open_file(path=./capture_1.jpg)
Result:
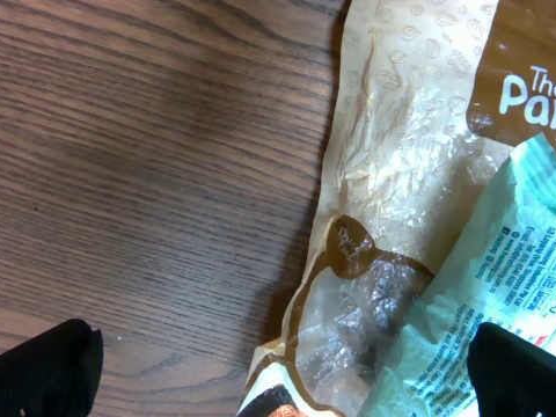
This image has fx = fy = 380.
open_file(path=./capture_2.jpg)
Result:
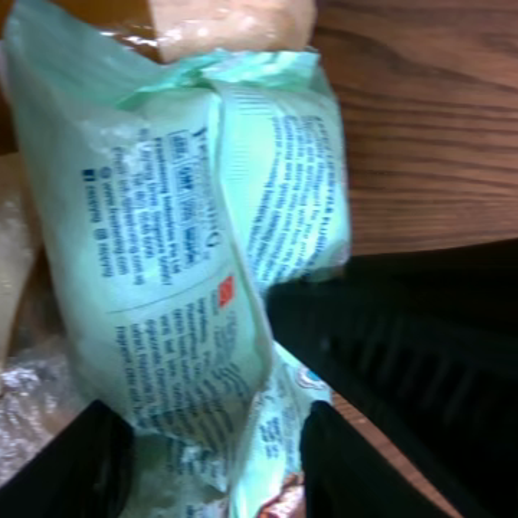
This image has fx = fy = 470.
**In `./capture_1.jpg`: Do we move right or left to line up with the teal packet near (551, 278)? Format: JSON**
{"answer": "right"}

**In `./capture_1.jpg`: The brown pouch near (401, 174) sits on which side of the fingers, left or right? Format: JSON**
{"answer": "right"}

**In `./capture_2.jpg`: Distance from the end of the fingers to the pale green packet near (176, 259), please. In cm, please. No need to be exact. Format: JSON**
{"answer_cm": 3}

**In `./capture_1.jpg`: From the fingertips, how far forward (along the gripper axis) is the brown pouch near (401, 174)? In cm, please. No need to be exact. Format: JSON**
{"answer_cm": 4}

